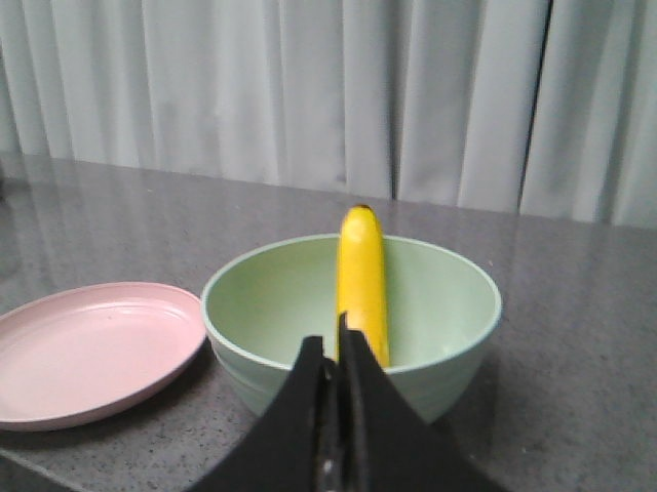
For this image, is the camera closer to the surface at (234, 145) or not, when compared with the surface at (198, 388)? No.
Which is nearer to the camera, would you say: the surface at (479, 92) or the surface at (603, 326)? The surface at (603, 326).
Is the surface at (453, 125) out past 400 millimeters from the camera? Yes.
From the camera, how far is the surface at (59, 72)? 1125 millimeters.
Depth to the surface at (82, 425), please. 366 millimeters.
